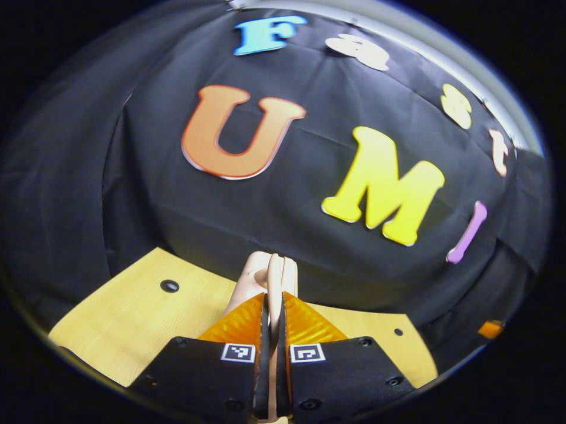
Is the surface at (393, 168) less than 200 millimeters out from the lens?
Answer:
no
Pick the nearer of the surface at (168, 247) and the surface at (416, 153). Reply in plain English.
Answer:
I'd say the surface at (416, 153).
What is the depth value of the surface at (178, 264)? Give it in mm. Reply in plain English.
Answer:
Roughly 493 millimeters.
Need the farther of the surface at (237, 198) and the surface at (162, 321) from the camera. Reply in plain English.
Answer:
The surface at (237, 198) sits farther back.
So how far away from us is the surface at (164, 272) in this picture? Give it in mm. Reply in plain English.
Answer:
Approximately 428 millimeters.
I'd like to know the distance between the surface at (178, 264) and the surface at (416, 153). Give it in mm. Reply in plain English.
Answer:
Estimated: 825 millimeters.
